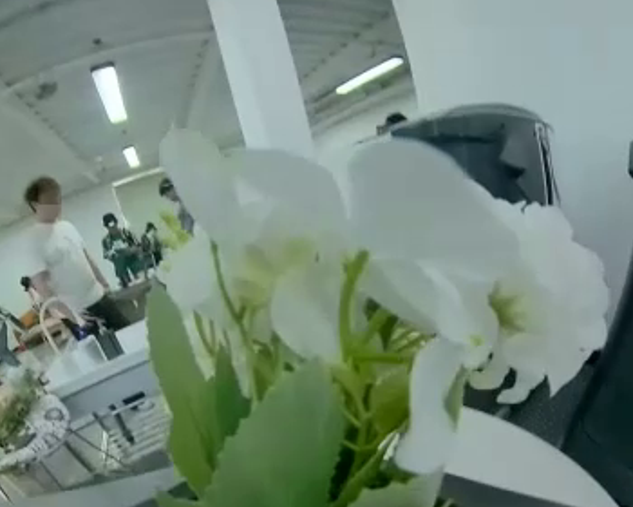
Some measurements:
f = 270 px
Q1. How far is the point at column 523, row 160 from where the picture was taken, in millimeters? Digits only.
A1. 611

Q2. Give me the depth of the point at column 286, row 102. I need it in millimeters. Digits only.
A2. 1104

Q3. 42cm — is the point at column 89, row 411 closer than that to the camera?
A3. no

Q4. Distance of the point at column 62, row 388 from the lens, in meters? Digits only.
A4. 0.761

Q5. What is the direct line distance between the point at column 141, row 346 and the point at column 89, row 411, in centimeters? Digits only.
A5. 39.9

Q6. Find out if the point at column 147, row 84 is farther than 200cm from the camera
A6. yes

